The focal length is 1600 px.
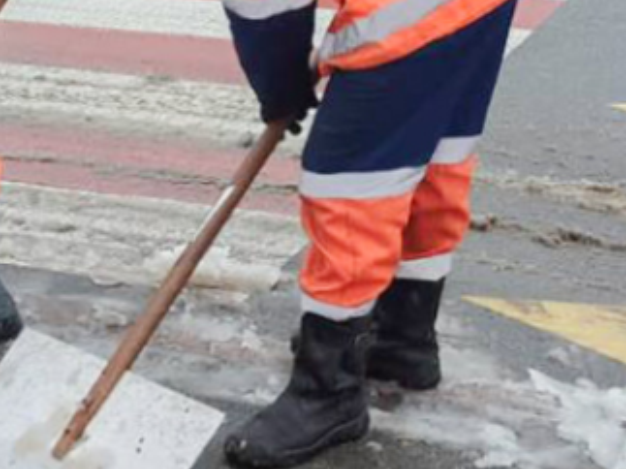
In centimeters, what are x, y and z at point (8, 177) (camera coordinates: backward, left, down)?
(-487, 93, -18)

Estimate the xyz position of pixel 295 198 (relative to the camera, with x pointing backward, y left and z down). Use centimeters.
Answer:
(-470, 5, -11)

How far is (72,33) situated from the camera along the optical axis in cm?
641

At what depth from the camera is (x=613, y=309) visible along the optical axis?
3.96 metres

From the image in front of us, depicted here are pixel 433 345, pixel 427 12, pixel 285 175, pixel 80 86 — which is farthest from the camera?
pixel 80 86

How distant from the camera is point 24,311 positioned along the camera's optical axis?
3.88 metres

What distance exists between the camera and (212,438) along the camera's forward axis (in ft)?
10.6

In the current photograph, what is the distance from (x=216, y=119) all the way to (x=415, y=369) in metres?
2.09

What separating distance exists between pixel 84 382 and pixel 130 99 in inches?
99.5

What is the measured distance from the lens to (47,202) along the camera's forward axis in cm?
465

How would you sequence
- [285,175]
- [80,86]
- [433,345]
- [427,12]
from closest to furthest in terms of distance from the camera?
1. [427,12]
2. [433,345]
3. [285,175]
4. [80,86]

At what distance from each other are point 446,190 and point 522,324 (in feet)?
2.24

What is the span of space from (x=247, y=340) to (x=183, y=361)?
19 centimetres

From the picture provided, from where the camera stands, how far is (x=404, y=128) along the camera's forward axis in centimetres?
303

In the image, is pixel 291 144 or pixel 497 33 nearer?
pixel 497 33

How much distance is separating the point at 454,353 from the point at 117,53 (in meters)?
2.84

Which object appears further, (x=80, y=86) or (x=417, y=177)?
(x=80, y=86)

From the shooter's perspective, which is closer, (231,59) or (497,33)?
(497,33)

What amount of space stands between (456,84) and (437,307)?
1.94 feet

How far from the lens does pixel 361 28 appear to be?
9.53 feet

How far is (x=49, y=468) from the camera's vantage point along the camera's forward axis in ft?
10.0

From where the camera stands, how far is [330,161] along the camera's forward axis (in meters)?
3.05

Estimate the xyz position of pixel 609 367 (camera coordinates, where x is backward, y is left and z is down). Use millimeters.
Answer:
(-3650, -663, 297)
